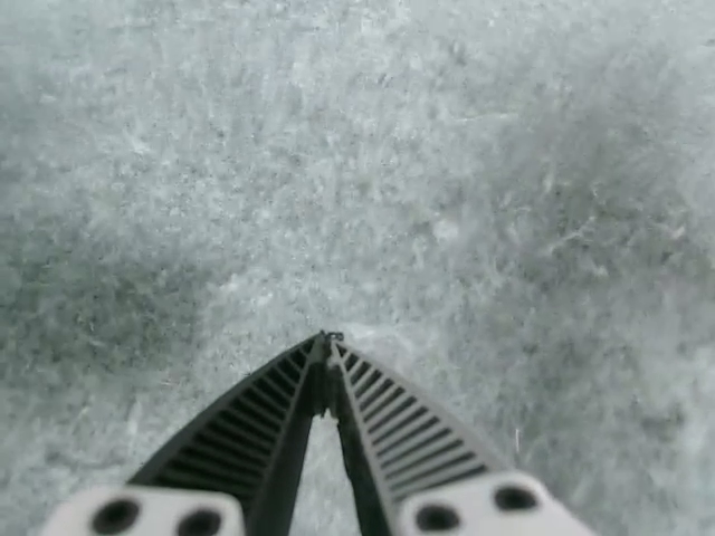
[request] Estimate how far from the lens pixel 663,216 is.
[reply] about 24.1 centimetres
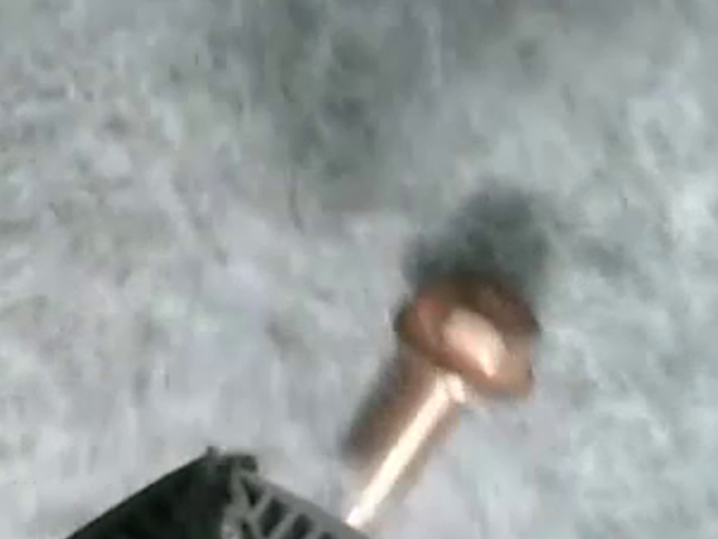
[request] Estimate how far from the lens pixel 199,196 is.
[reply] about 13.9 centimetres
